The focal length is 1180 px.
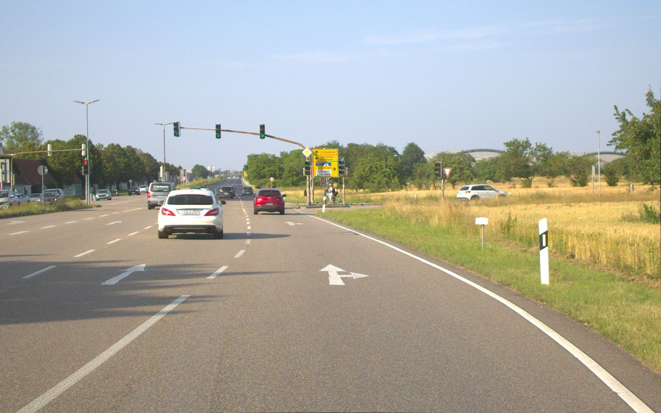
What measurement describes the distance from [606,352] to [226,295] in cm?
673

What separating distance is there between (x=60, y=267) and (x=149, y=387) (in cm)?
1308

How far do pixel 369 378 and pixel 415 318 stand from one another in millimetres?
4266

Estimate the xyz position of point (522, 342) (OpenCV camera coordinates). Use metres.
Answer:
(1.93, 1.39, 11.76)

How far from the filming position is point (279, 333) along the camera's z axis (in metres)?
12.3

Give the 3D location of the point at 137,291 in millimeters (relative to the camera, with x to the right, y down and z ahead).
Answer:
(-2726, 1270, 16897)

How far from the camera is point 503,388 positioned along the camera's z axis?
9103mm

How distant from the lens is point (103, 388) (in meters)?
8.86

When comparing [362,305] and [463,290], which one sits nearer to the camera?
[362,305]

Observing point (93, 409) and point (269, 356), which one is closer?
point (93, 409)

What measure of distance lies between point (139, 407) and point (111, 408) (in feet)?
0.63

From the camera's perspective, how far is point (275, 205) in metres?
66.5

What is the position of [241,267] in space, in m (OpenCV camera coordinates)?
(-1.62, 1.21, 22.03)

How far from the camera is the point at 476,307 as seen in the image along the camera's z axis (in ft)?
49.1

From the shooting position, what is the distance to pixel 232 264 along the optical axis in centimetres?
2310

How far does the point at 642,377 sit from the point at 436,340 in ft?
8.43

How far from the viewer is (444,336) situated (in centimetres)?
1199

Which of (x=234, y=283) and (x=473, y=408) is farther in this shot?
(x=234, y=283)

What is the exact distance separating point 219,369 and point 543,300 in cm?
695

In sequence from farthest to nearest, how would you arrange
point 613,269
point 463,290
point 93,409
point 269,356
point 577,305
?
point 613,269 → point 463,290 → point 577,305 → point 269,356 → point 93,409

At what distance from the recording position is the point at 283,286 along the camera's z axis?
17.8 meters

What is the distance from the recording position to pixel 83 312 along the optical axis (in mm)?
14208

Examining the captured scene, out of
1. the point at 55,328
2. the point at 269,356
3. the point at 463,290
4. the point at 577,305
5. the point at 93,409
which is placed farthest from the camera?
the point at 463,290
